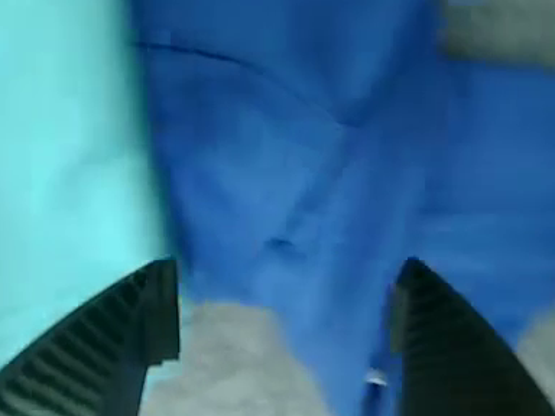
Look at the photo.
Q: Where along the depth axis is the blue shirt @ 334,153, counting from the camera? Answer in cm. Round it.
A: 15cm
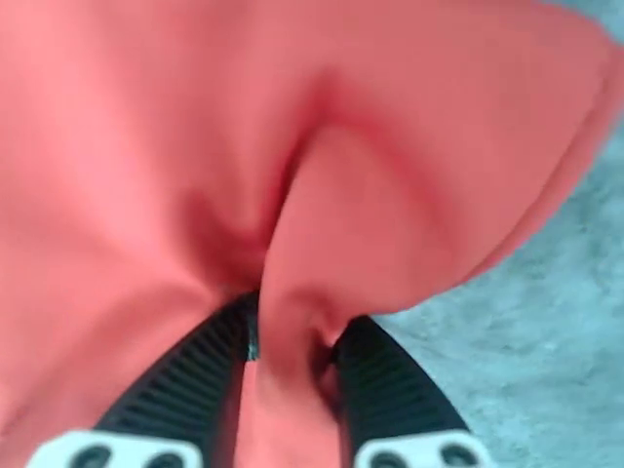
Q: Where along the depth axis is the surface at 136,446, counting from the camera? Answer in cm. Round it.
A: 7cm
